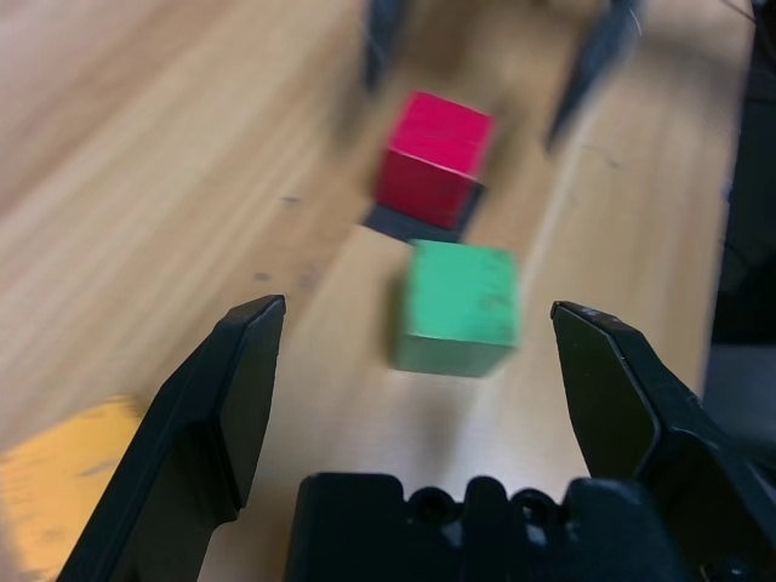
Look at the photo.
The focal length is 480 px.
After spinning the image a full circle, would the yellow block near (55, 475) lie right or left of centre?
left

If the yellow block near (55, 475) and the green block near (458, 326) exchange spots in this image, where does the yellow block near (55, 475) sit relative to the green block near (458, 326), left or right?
right

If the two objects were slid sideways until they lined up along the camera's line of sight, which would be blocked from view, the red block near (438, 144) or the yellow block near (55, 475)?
the red block

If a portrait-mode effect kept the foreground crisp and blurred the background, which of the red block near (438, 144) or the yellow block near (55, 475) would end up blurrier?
the red block

